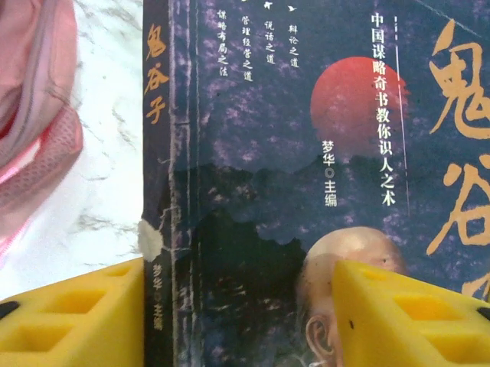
<question>how much left or right till im lined up with the cover at (306, 153)
[cm]</question>
<answer>right: 1.7 cm</answer>
<question>Measured only along the gripper's pointing direction, how far away from the fingertips is the cover at (306, 153), in cm?</question>
<answer>1.3 cm</answer>
